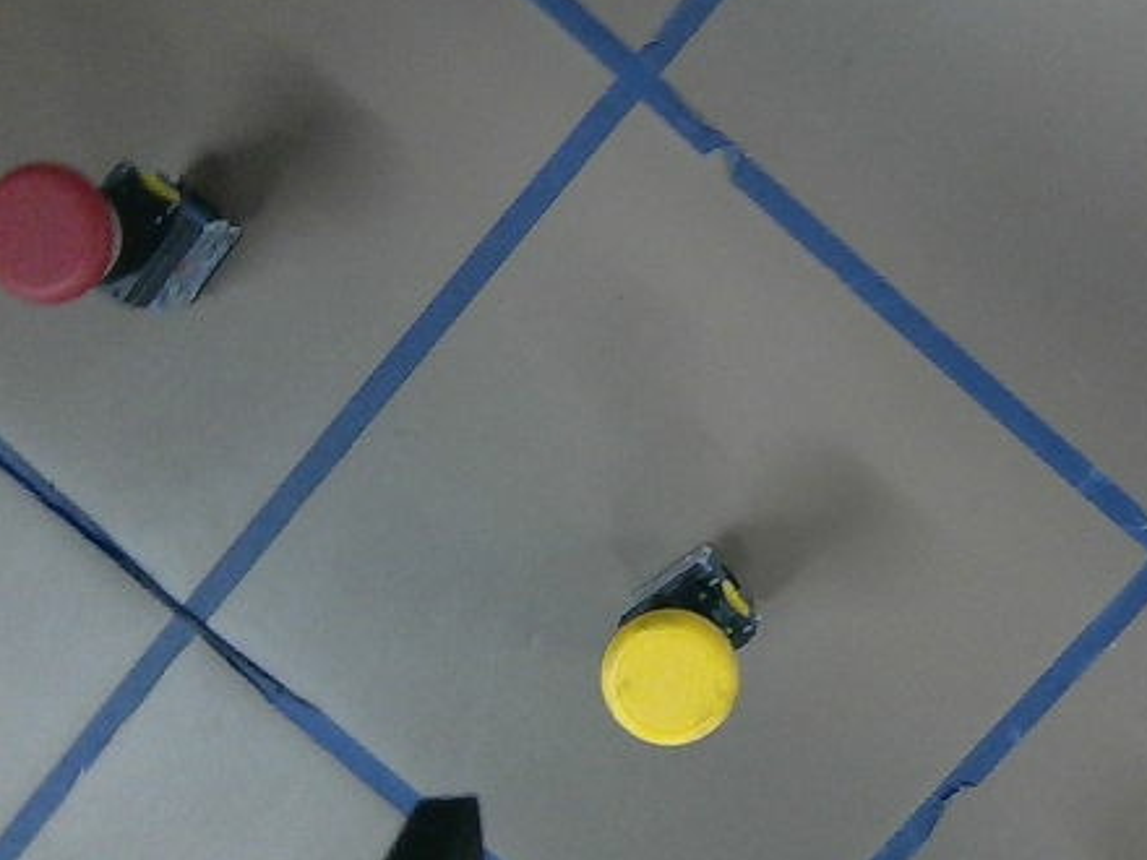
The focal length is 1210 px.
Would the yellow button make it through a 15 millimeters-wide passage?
No

